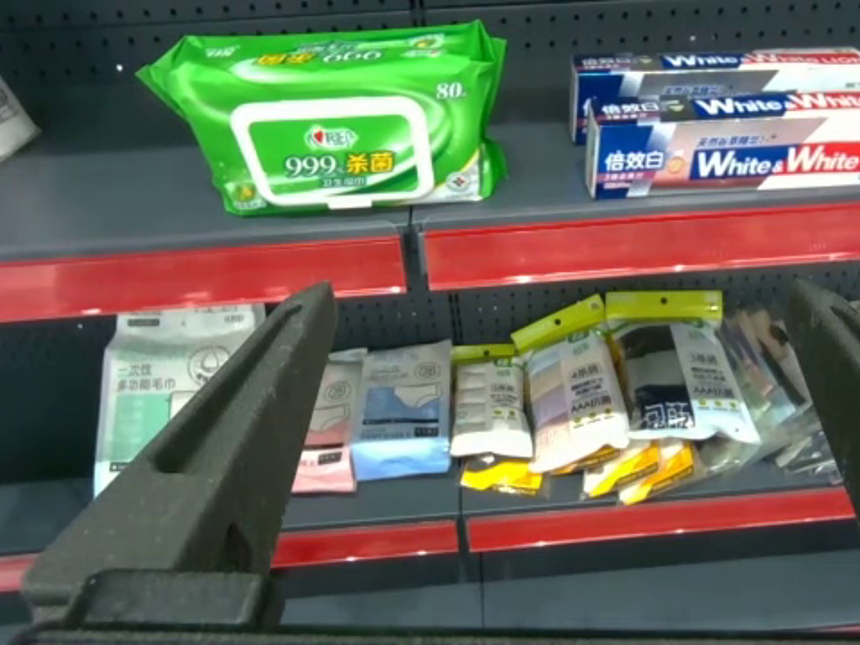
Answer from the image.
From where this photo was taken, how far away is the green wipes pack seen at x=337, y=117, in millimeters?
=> About 352 mm
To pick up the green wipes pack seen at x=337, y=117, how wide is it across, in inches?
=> About 4.3 in
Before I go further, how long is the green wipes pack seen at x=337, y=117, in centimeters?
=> About 18.2 cm
